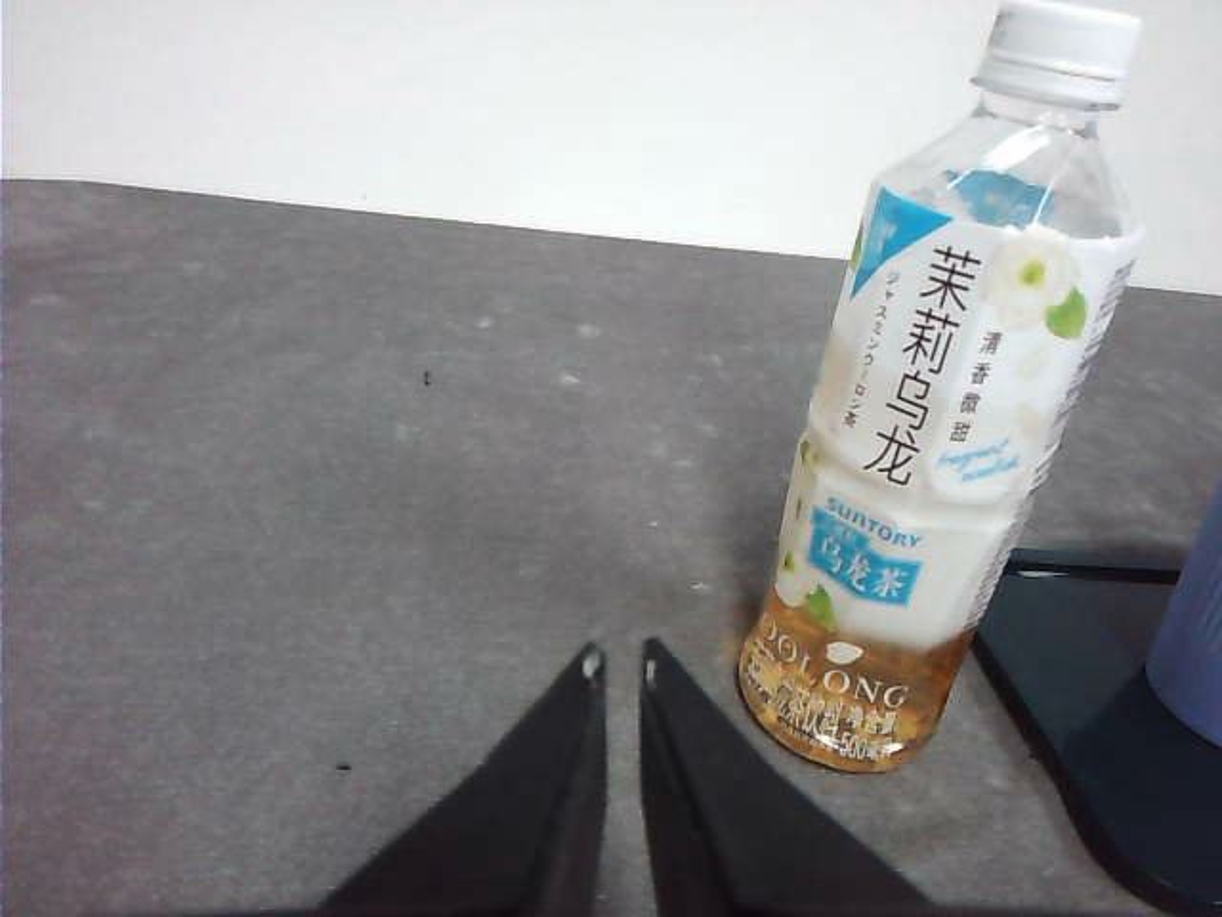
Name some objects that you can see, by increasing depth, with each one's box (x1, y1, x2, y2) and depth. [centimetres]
- plastic tea bottle: [739, 0, 1142, 772], 18.2 cm
- black tray: [976, 550, 1222, 915], 33.8 cm

